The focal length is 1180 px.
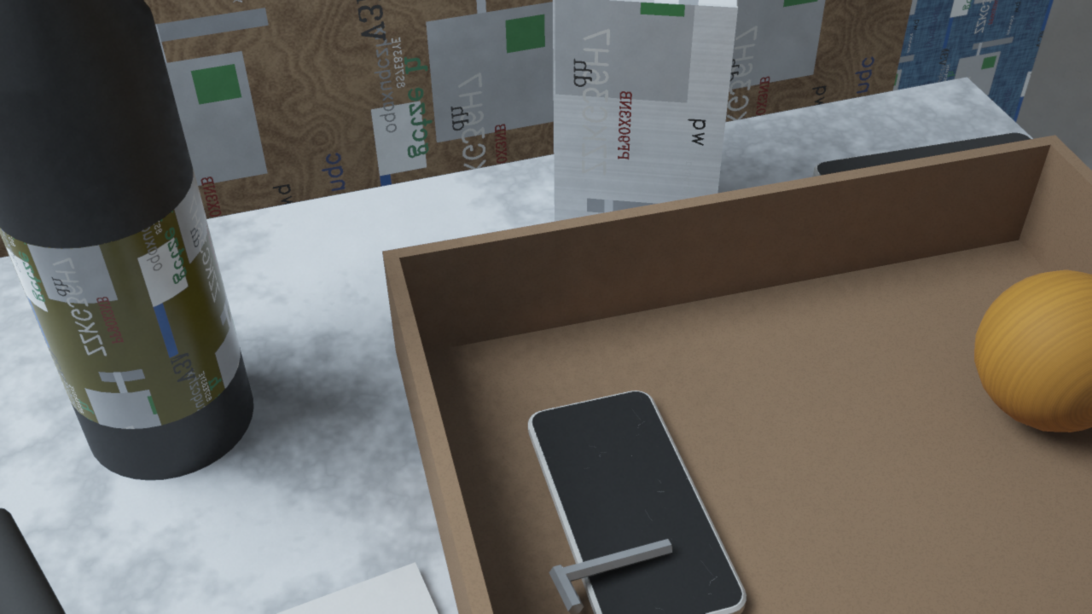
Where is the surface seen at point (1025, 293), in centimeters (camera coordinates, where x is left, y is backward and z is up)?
(-23.9, -58.8, 0.7)

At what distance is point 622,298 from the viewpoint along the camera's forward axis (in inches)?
26.82

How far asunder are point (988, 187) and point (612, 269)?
233 millimetres

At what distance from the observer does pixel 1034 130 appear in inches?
97.55

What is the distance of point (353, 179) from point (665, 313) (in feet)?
1.059

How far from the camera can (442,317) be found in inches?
25.78

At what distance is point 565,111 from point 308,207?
194mm

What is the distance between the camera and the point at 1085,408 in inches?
22.68

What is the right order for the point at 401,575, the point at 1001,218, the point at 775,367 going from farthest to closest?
the point at 1001,218, the point at 775,367, the point at 401,575

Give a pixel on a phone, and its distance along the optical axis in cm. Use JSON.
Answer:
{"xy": [633, 505], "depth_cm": 57.7}

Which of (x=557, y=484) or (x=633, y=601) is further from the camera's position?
(x=557, y=484)

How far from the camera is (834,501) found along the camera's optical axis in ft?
1.928

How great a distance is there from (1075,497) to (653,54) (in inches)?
12.58

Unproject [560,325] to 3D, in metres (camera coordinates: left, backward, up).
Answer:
(-0.009, -0.683, -0.011)

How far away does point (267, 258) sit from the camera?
2.415ft

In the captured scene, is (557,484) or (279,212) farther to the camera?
(279,212)

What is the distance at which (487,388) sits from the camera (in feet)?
2.125

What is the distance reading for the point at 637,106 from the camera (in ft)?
2.233
